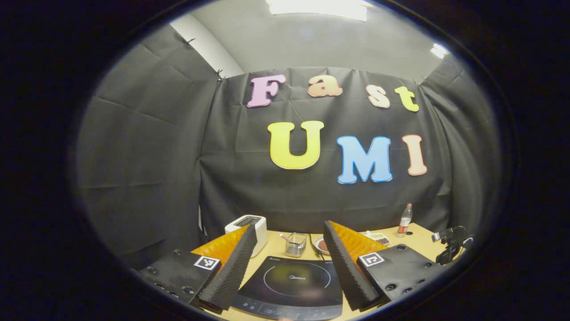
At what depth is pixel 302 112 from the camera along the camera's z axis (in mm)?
927

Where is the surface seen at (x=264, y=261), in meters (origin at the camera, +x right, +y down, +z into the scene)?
(-0.083, 0.448, 0.436)

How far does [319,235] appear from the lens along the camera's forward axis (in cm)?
76.7

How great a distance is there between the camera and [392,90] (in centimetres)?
81.5

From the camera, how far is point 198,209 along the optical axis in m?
0.832

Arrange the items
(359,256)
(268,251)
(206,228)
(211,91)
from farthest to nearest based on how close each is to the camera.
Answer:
(211,91)
(206,228)
(268,251)
(359,256)

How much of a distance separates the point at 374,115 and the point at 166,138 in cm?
139.3

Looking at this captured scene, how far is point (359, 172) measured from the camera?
2.625ft

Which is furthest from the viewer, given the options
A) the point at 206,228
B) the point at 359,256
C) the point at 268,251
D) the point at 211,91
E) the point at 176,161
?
the point at 211,91

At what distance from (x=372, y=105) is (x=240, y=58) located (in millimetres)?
2597

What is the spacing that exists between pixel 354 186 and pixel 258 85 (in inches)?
45.01

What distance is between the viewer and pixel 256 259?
49.1 centimetres

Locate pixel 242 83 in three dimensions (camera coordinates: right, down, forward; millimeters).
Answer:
(-388, -811, 1062)

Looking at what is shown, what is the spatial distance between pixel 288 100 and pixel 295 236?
39.52 inches

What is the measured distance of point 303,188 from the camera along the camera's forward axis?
2.774 ft

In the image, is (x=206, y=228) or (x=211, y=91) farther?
(x=211, y=91)

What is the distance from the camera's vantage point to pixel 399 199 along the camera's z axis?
0.703 m

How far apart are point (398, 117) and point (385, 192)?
2.134 feet

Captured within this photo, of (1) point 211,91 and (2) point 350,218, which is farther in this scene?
(1) point 211,91

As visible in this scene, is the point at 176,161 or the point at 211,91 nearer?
the point at 176,161

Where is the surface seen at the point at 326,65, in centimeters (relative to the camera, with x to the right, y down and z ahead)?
(79.2, -211.1, 204.8)

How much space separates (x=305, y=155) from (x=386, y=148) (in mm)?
567

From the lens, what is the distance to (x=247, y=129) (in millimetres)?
966
